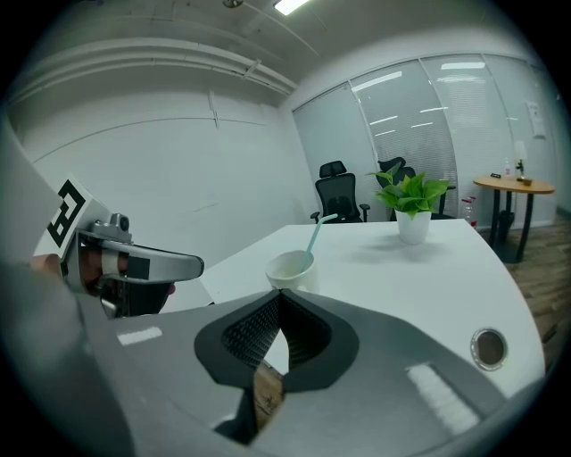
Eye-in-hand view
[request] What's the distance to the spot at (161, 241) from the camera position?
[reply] Approx. 101.3 cm
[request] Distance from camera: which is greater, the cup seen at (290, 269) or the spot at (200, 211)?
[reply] The spot at (200, 211)
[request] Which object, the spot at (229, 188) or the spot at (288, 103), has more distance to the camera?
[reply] The spot at (288, 103)
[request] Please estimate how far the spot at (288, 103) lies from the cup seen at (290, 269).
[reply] Approx. 283.1 cm
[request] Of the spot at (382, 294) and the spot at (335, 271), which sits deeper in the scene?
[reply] The spot at (335, 271)
